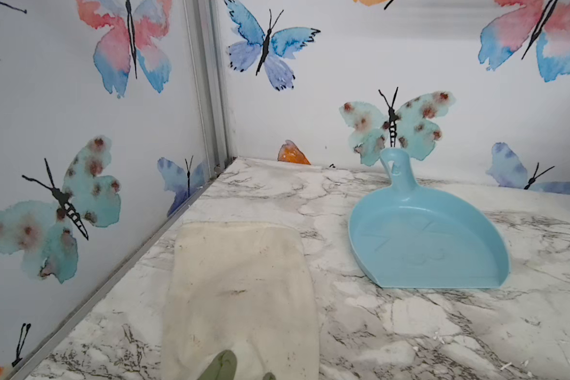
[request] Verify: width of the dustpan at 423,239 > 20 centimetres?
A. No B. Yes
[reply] A
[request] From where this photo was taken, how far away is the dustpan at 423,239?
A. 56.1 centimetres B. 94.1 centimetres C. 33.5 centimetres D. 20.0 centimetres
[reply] C
